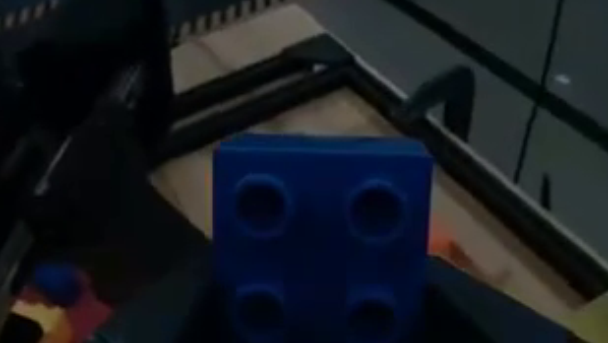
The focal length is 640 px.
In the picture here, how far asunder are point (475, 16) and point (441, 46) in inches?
8.79

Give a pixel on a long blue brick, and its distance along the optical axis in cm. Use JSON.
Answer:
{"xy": [321, 312], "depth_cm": 9.5}

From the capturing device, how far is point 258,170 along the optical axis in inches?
3.63

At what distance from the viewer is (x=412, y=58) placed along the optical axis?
2.17m

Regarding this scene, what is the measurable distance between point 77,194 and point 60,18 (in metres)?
0.05

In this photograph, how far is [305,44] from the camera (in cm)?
73.8

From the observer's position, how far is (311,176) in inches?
3.60

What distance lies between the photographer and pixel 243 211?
3.70 inches

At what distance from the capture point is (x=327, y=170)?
0.299 ft

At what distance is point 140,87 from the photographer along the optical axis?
187 millimetres

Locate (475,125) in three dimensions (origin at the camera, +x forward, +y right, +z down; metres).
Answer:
(1.915, 0.496, -0.135)

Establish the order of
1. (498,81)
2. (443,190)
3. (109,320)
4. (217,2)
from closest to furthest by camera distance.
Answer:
(109,320), (443,190), (498,81), (217,2)

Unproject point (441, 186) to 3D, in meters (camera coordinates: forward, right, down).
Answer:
(0.598, 0.125, 0.014)

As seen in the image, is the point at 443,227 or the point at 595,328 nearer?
the point at 595,328

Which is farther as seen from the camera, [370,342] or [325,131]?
[325,131]

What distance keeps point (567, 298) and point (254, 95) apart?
36.5cm

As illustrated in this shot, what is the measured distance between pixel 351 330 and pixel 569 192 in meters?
1.77

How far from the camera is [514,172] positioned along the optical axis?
1768 mm
